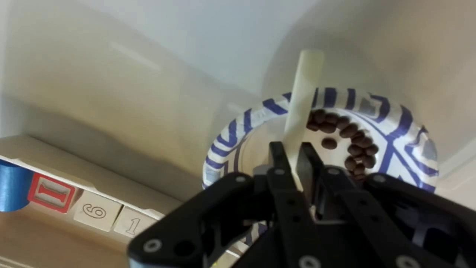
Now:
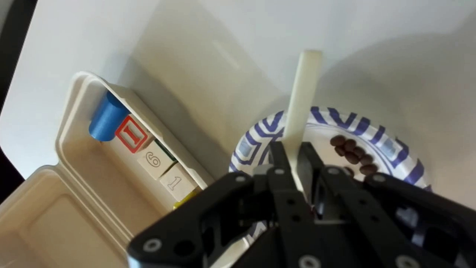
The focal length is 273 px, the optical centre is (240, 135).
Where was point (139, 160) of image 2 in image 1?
[77, 218]
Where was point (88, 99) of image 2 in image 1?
out of view
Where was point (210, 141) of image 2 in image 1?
[156, 162]
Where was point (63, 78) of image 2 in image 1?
out of view
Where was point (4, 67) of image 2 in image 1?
out of view
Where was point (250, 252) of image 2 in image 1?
on the gripper
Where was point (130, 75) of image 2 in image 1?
[15, 118]
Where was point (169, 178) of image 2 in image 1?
[124, 223]
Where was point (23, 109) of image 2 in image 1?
out of view
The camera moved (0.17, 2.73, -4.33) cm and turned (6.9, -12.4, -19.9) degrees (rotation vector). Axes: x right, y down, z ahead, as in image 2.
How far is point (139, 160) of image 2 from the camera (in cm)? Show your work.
Same point in image 1: (77, 218)
Lens distortion: small
With the camera's turn undone = (77, 218) rotated by (-6.9, 12.4, 19.9) degrees = (123, 197)
Shift in y = 197 - 160 = 37 px
Pixels from centre = 197 - 135 = 62 px
Depth = (focal length × move down - pixels from centre × move ahead) / shift = (273 × 2.73 - 62 × (-4.33)) / 37 = (745.29 - (-268.46)) / 37 = 1013.75 / 37 = 27.4 cm
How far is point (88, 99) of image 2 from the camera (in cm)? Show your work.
Same point in image 1: out of view, so can't triangulate
Depth ≈ 28.5 cm
